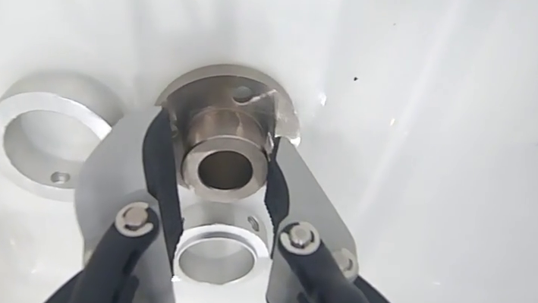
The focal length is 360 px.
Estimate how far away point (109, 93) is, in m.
0.13
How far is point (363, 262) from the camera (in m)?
0.19
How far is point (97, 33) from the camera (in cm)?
11.9
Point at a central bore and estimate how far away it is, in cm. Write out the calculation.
Pixel: (224, 169)
Edges: (197, 170), (253, 170)
Apparent size = 253 - 197 = 56 px
Actual size: about 1.9 cm
Distance = focal length * actual size / apparent size = 360 * 1.9 / 56 = 12.2 cm
